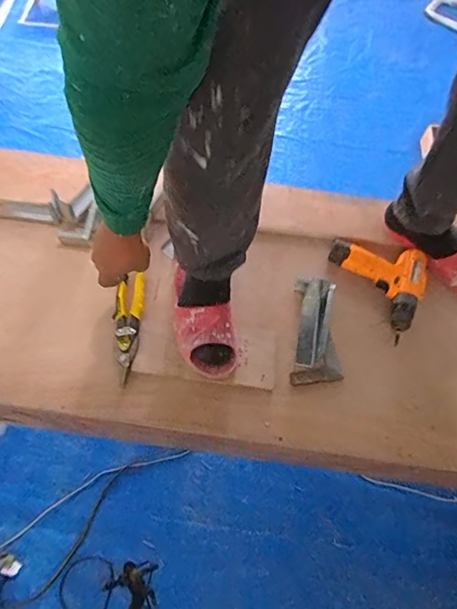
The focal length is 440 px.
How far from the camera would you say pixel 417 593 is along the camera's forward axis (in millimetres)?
1378

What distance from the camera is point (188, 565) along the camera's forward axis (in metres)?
1.34

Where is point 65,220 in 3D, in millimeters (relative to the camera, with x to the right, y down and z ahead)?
(-361, -185, 966)

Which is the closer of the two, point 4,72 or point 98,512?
point 98,512

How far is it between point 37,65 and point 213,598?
2.58m

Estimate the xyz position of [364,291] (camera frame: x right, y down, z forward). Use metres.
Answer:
(0.287, -0.026, 0.955)

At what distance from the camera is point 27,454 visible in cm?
141.1

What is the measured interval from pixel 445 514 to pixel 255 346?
1.12m

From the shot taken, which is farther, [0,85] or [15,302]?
[0,85]

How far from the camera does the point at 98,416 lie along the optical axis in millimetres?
800

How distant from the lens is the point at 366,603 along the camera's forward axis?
1342mm

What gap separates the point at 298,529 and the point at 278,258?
1.00 m

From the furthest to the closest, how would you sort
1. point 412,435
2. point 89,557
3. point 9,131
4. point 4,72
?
point 4,72
point 9,131
point 89,557
point 412,435

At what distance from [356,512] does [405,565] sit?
20.1 cm

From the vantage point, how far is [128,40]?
0.932ft

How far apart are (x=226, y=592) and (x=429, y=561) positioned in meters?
0.66

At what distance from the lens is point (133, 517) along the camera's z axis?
4.505ft

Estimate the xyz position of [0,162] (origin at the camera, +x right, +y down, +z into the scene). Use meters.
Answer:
(-0.531, -0.329, 1.015)

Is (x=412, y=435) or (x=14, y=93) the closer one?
(x=412, y=435)

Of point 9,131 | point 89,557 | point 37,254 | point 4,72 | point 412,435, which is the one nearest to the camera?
point 412,435

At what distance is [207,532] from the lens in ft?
4.62

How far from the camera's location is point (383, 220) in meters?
1.04

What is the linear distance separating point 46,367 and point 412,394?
0.71 meters
